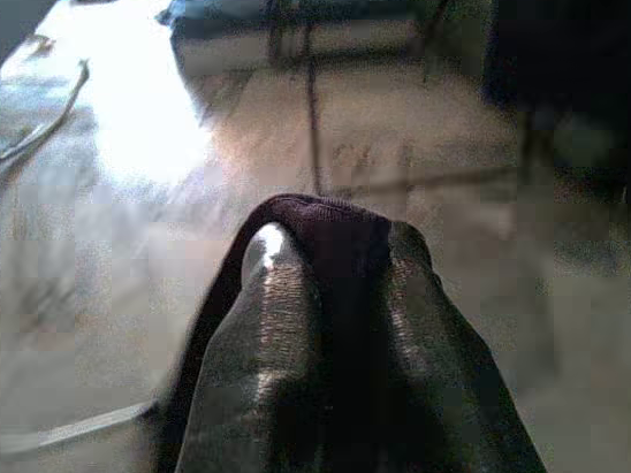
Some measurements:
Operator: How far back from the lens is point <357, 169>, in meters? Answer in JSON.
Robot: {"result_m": 1.194}
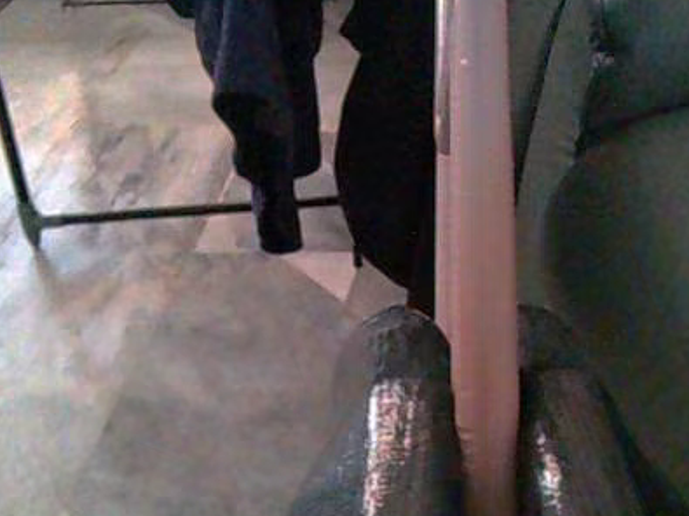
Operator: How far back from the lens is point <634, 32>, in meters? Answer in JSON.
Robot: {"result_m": 0.567}
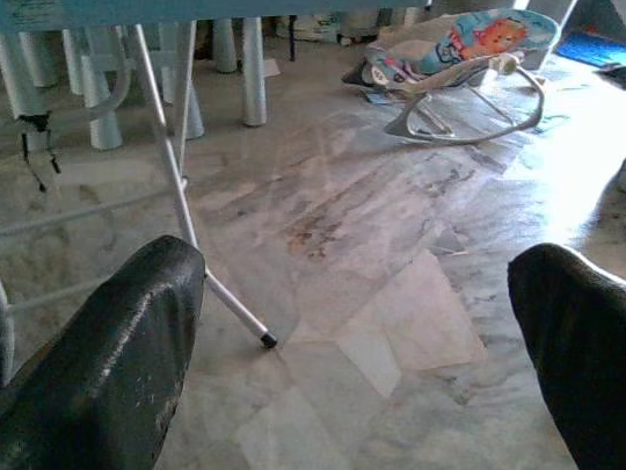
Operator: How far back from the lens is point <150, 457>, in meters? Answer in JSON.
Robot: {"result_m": 0.074}
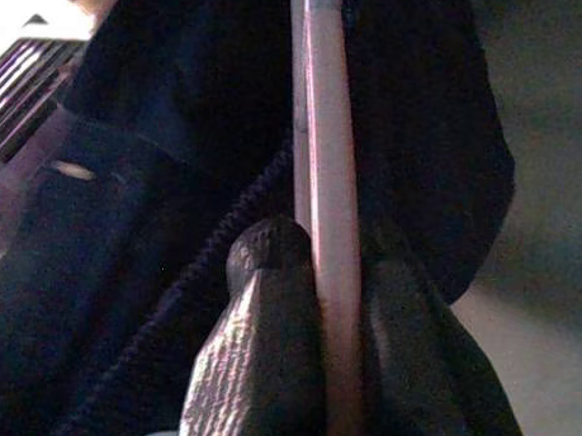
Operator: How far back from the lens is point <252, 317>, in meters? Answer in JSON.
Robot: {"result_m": 0.065}
